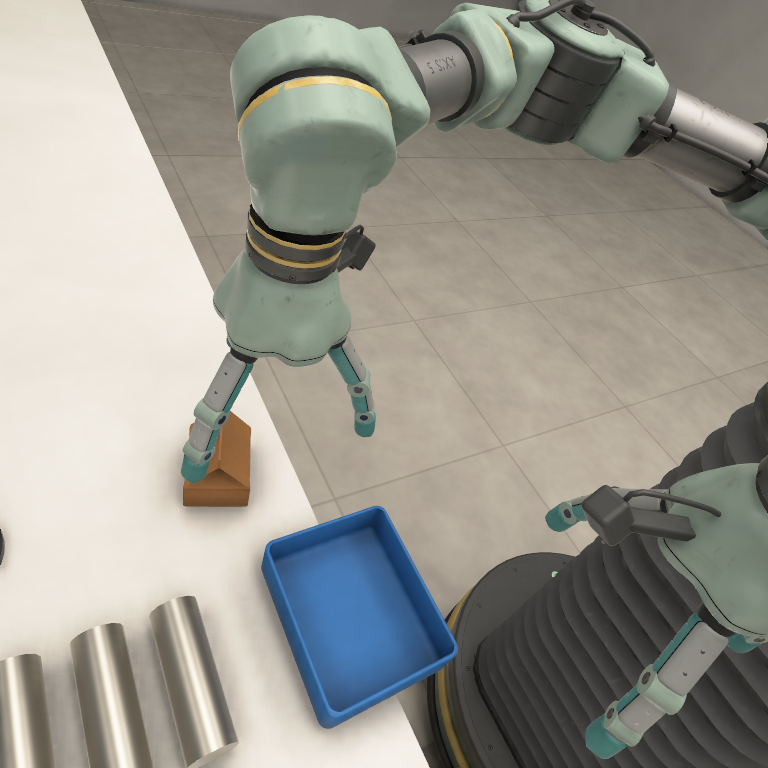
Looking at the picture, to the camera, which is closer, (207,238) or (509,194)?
(207,238)

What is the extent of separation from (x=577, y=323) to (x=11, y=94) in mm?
2036

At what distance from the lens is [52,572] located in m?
0.50

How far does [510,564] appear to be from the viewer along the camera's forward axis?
3.989ft

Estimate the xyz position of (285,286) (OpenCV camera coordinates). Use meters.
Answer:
(-0.060, -0.060, 0.342)

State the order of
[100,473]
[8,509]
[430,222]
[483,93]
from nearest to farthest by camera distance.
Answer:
[483,93]
[8,509]
[100,473]
[430,222]

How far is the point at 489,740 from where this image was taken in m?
0.97

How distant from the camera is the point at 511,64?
39.5 centimetres

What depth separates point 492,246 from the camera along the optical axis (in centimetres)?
262.3

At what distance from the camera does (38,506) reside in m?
0.54

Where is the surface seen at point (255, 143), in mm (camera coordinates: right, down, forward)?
(-61, -114, 265)

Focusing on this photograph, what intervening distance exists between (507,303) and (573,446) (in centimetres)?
72.9

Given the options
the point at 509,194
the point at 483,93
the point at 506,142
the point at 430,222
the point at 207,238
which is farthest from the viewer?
the point at 506,142

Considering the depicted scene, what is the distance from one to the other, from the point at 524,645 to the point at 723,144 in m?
0.75

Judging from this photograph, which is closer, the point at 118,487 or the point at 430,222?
the point at 118,487

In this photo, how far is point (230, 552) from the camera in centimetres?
55.3

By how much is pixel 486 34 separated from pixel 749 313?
3.03 m

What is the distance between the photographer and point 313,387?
1750 millimetres

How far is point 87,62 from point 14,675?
48.16 inches

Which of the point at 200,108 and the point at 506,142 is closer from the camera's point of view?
the point at 200,108

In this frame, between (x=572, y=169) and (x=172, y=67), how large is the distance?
241.9 cm

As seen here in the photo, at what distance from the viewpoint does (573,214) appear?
3086 mm

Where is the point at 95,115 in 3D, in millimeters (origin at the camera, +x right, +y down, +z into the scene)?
(-536, -499, 1040)
